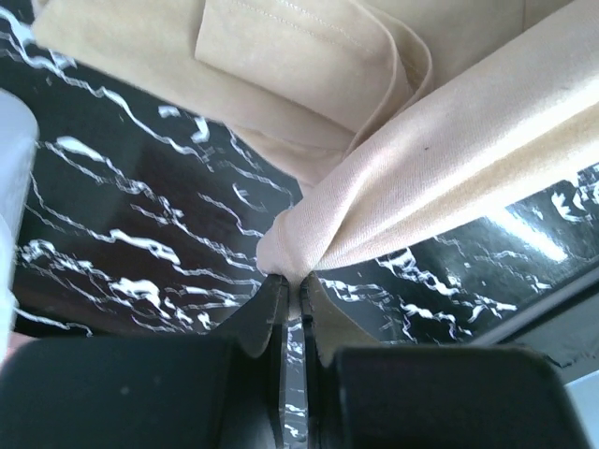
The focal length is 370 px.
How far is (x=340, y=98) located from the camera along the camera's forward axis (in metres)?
0.188

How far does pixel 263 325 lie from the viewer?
0.084 metres

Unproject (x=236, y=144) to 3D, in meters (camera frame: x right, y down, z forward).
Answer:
(-0.039, -0.050, 0.220)

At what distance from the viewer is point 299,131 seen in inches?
7.92

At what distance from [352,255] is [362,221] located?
0.050ft

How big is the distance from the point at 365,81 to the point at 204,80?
0.083m

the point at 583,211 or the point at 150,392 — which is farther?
the point at 583,211

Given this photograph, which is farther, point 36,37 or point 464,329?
point 464,329

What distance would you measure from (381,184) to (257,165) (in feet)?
0.361

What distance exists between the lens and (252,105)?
195 millimetres

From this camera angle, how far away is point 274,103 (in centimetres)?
19.5

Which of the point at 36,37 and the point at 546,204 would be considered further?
the point at 546,204

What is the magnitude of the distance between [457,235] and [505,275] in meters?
0.070

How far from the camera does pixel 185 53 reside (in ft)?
0.595

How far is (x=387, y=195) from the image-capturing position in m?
0.136

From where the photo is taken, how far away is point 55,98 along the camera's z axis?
0.200 meters

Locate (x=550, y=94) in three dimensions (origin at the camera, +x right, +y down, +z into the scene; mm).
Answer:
(89, -47, 128)

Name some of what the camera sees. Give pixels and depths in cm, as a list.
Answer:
- large tan cloth t-shirt (449,159): 13.3 cm
